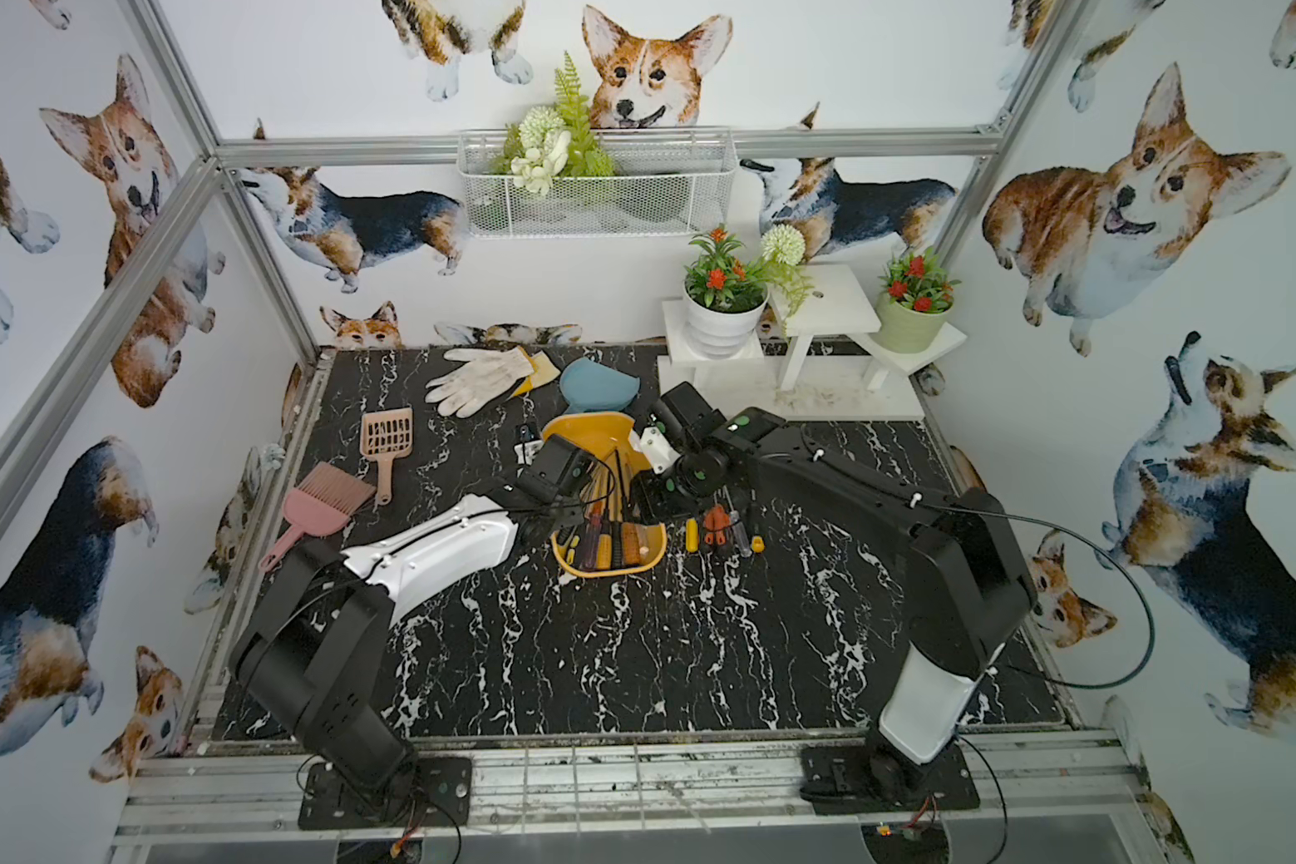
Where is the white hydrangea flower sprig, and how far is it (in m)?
(779, 270), 0.917 m
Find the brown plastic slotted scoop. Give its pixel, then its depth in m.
(385, 436), 1.105 m
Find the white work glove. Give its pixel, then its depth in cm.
(461, 391), 113.9 cm
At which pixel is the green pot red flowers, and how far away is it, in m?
(917, 300), 0.935 m
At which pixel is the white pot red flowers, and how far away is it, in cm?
(713, 333), 94.6 cm
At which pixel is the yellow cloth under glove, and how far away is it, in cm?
(542, 369), 119.3 cm
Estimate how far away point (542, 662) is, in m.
0.853
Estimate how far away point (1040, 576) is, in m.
0.922
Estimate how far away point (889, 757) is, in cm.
66.4
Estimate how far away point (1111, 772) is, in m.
0.777
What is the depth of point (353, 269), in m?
1.132
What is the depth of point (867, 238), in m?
1.110
